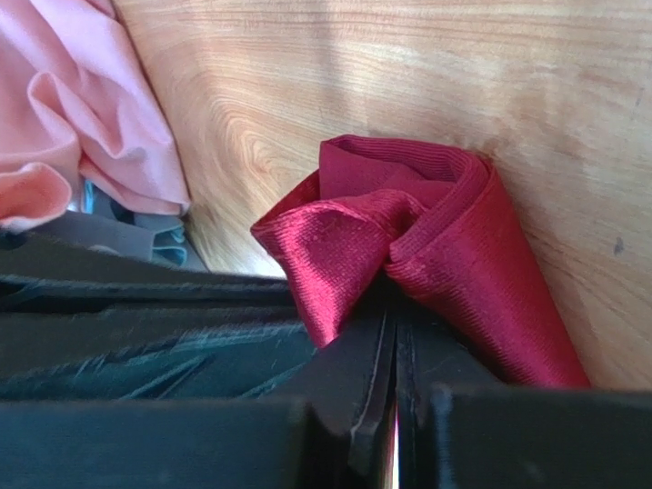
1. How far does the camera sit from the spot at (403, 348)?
10.2 cm
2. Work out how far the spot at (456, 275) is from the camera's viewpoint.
10.1 cm
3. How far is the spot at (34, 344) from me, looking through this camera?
12.0 cm
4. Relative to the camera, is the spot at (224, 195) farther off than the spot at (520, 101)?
yes
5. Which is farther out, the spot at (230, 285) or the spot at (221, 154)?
the spot at (221, 154)
